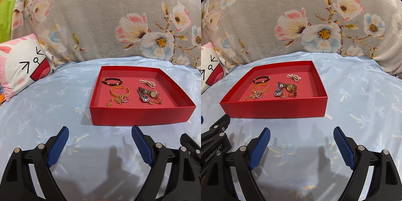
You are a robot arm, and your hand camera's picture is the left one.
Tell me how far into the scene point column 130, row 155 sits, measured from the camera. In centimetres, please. 13.2 centimetres
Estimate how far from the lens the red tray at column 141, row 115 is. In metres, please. 0.160 metres
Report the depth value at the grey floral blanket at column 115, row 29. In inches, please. 15.1 inches
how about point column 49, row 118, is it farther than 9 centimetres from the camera yes
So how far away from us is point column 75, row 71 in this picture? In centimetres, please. 42.4 centimetres
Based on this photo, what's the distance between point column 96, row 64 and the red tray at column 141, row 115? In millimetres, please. 390 millimetres
